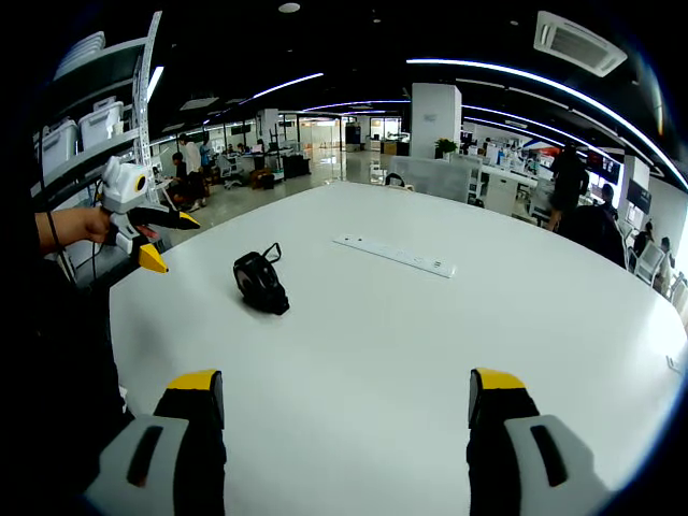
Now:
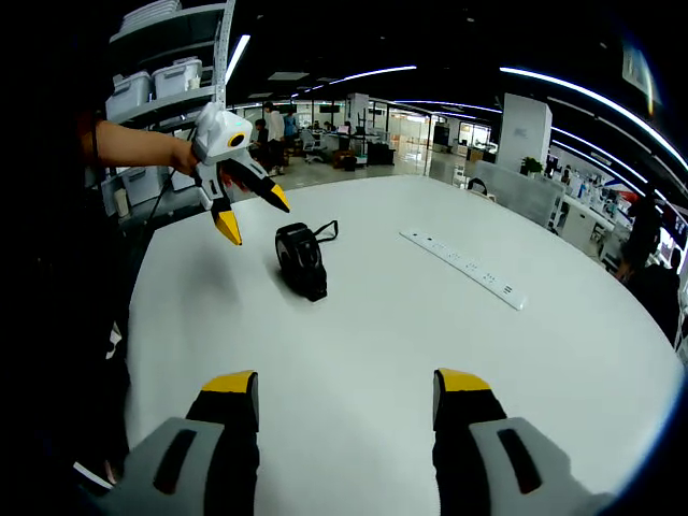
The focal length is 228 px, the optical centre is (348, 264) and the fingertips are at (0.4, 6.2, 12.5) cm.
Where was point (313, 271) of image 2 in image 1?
[273, 290]
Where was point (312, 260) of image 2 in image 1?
[271, 281]
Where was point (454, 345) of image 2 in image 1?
[406, 327]
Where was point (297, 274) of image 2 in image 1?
[260, 296]
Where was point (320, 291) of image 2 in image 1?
[284, 305]
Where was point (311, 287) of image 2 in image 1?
[274, 304]
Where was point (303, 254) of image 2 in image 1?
[264, 277]
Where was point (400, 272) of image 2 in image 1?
[342, 274]
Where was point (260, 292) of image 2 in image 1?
[231, 320]
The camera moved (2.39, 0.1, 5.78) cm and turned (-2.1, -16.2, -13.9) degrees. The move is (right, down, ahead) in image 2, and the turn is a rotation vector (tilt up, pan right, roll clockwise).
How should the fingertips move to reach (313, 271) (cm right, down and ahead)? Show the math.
In image 1: (273, 290)
Lens distortion: too large to triangulate
Depth by eye ≈ 29.9 cm
Right of the camera = (x - centre x) × depth / focal length = (313 - 348) × 29.9 / 228 = -4.6 cm
Down from the camera = (y - centre y) × depth / focal length = (271 - 264) × 29.9 / 228 = 0.9 cm
Offset = (right, down, depth) - fingertips = (-4.6, 0.9, 29.9) - (0.4, 6.2, 12.5) = (-5.0, -5.3, 17.4) cm
If I closed now, would that point be between the fingertips? no
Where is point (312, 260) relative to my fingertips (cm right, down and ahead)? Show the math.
In image 1: (271, 281)
Lens distortion: too large to triangulate
Depth by eye ≈ 29.7 cm
Right of the camera = (x - centre x) × depth / focal length = (312 - 348) × 29.7 / 228 = -4.7 cm
Down from the camera = (y - centre y) × depth / focal length = (260 - 264) × 29.7 / 228 = -0.5 cm
Offset = (right, down, depth) - fingertips = (-4.7, -0.5, 29.7) - (0.4, 6.2, 12.5) = (-5.1, -6.7, 17.2) cm
If I closed now, would that point be between the fingertips? no
